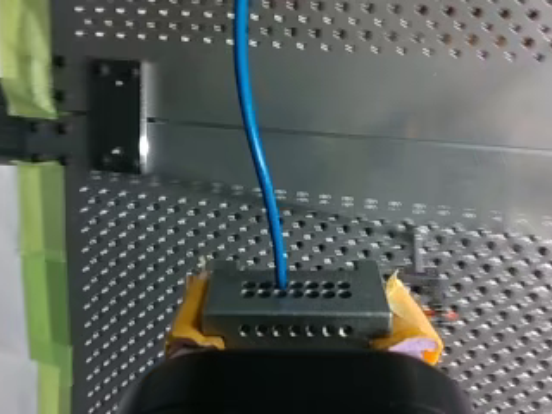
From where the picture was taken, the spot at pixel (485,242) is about 17 in away.
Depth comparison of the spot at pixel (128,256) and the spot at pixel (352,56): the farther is the spot at pixel (128,256).
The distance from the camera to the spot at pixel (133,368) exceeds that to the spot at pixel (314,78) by 4 in.
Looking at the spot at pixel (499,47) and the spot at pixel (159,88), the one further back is the spot at pixel (159,88).
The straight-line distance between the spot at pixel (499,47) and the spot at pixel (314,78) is 6 in.
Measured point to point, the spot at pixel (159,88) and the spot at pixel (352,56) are 7 in apart.
